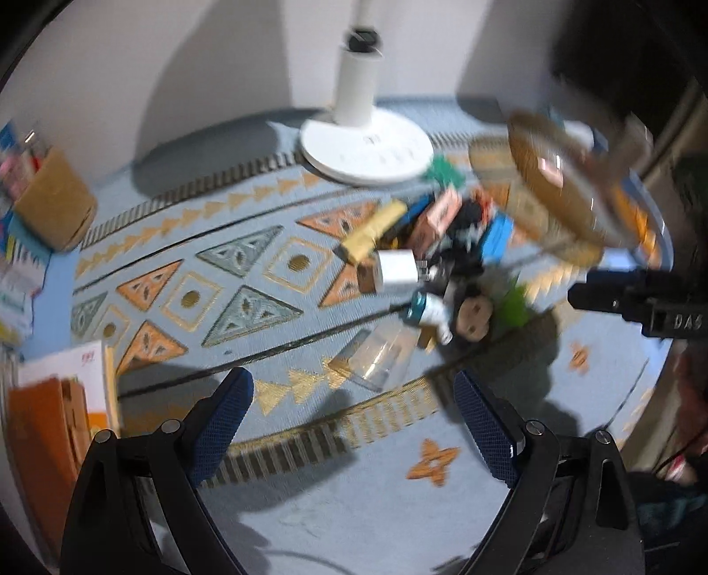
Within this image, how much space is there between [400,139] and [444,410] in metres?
0.295

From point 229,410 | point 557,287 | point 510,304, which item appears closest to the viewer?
point 229,410

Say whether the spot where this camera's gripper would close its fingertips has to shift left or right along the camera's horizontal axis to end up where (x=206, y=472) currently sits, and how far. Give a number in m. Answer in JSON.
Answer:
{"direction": "left", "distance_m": 0.044}

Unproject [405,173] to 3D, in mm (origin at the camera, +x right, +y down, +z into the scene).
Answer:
(58, -128, 263)

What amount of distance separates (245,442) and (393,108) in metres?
0.454

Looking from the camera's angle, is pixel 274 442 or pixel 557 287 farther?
pixel 557 287

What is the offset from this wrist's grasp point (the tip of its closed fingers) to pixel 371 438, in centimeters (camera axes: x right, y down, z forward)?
(1.5, 6.8, 4.6)

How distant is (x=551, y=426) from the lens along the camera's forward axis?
0.603 feet

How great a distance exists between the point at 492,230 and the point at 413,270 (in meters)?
0.119

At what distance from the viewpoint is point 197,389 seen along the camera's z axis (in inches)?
6.98

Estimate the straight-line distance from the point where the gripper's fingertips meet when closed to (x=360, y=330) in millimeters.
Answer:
79

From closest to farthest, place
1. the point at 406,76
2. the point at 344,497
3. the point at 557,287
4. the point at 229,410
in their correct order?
the point at 229,410 → the point at 344,497 → the point at 557,287 → the point at 406,76

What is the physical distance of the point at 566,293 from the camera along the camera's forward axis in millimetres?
244

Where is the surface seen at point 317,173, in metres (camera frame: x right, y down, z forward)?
(-0.037, -0.132, 0.272)

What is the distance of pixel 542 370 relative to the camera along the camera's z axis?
0.676ft

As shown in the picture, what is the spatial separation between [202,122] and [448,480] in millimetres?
474

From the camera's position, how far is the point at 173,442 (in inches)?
2.30

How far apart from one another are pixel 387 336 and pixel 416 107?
1.215 feet

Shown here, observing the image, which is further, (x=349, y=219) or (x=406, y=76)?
(x=406, y=76)

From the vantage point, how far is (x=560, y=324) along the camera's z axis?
22.8cm

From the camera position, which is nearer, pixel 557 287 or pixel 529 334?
pixel 529 334

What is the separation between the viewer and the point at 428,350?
207 mm

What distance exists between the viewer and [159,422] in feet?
0.528

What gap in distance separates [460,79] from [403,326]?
421mm

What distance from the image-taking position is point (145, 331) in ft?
0.619

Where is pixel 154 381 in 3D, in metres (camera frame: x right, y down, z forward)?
(-0.162, 0.072, 0.173)

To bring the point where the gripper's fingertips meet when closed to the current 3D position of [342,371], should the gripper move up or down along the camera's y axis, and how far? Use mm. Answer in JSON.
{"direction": "down", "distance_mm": 21}
